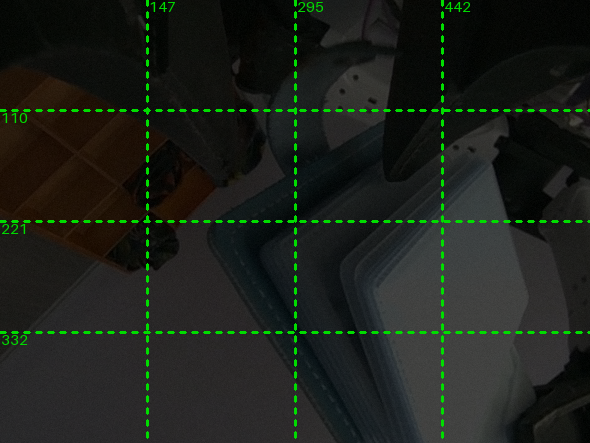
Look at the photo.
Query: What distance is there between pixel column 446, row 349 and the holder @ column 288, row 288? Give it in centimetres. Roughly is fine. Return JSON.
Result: {"answer_cm": 4}
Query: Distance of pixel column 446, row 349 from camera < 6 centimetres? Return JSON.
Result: {"answer": false}
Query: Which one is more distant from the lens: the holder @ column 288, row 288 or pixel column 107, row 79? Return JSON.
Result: {"answer": "holder @ column 288, row 288"}
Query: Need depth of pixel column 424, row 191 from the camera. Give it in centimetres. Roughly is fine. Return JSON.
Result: {"answer_cm": 14}
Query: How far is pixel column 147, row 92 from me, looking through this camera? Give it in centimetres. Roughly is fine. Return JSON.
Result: {"answer_cm": 8}
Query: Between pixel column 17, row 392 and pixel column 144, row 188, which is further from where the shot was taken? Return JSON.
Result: {"answer": "pixel column 17, row 392"}
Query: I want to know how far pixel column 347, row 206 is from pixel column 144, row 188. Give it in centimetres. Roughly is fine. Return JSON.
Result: {"answer_cm": 50}
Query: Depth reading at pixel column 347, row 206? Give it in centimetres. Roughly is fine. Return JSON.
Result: {"answer_cm": 13}
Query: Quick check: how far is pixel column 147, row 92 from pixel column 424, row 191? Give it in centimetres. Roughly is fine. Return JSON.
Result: {"answer_cm": 8}
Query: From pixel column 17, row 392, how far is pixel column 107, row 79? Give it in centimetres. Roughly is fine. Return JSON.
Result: {"answer_cm": 86}
